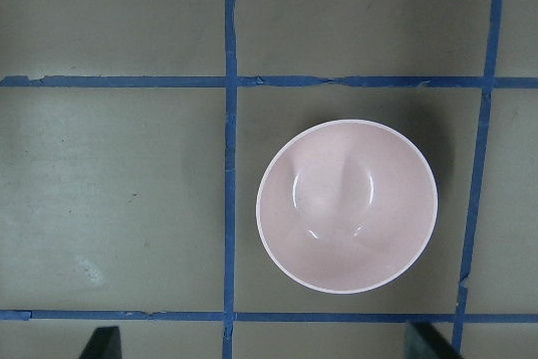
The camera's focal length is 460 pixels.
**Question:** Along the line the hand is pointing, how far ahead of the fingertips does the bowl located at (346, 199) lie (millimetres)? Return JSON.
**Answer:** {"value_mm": 291}

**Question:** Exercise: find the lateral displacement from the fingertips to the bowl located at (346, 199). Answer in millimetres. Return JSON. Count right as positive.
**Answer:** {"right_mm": 105}

